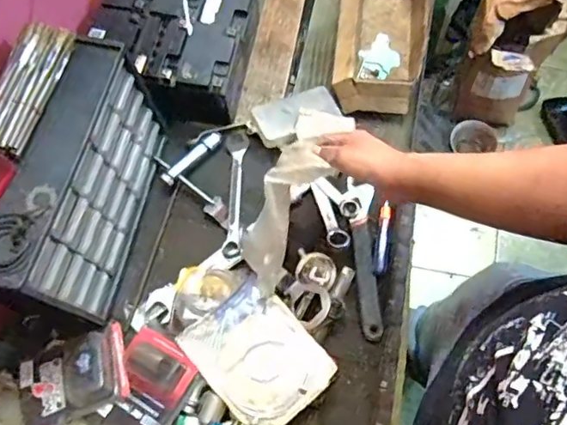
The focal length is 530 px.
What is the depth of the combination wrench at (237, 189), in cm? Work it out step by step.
Opposite edges: (239, 138), (232, 256)
True size across the line of sight ≈ 17.2 cm
Size in the image = √((239 - 232)² + (256 - 138)²) = 118 px
Depth = focal length × true size / size in the image = 530 × 17.2 / 118 = 77.3 cm
